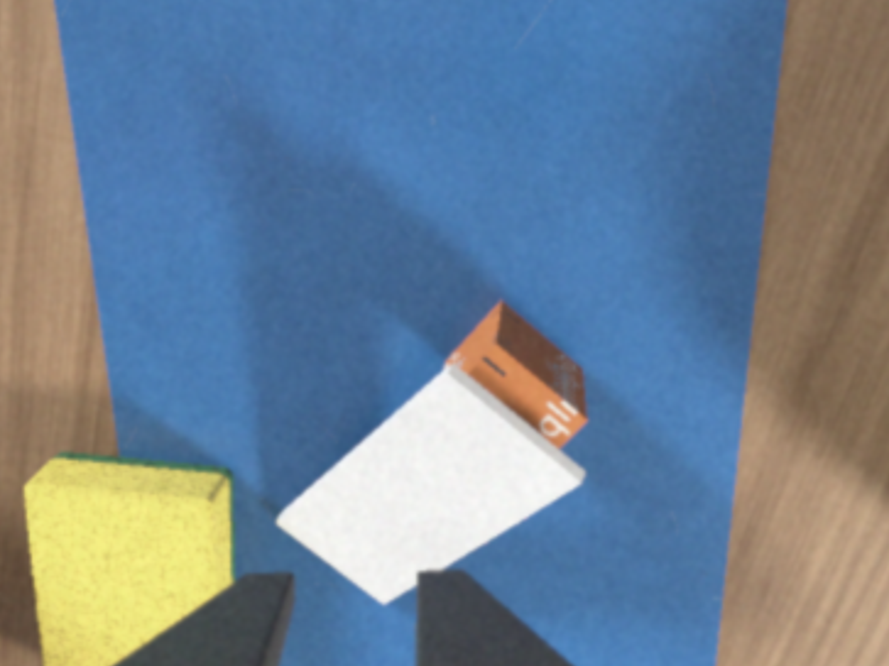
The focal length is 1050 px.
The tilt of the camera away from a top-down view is 19°.
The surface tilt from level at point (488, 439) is 28°.
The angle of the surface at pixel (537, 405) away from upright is 90°.
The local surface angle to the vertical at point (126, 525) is 90°.
